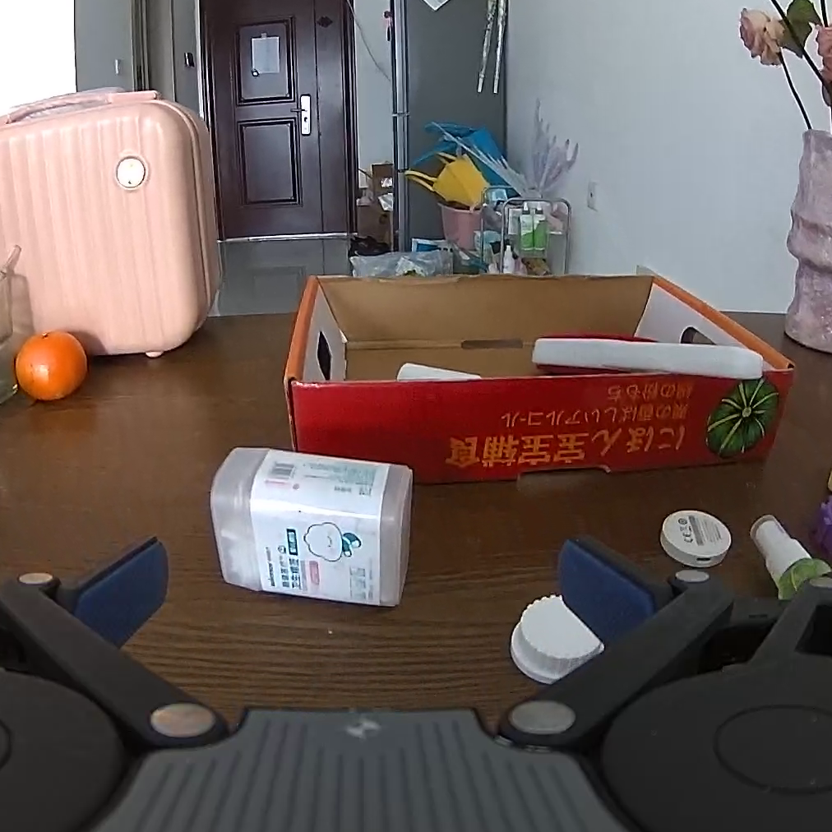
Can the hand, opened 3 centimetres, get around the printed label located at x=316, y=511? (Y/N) N
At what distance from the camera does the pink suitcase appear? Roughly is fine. roughly 47 centimetres
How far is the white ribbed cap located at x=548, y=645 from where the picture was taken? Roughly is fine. roughly 23 centimetres
